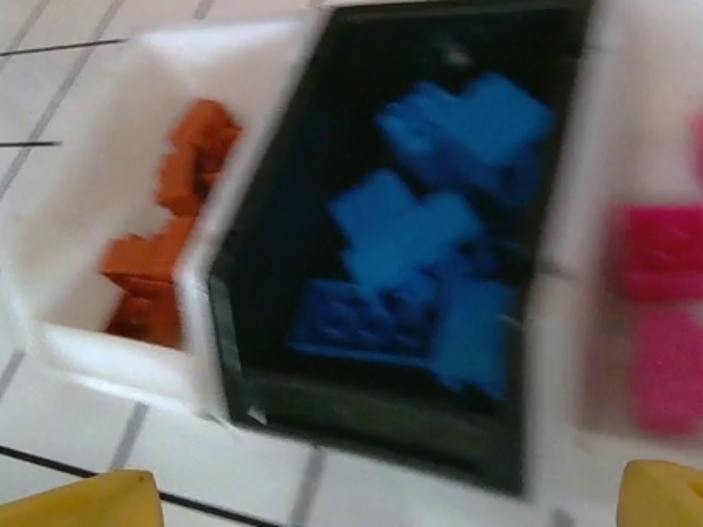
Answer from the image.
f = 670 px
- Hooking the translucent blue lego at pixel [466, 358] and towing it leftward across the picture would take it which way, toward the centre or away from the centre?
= toward the centre
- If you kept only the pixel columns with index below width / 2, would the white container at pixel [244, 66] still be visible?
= yes
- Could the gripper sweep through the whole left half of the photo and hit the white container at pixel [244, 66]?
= yes
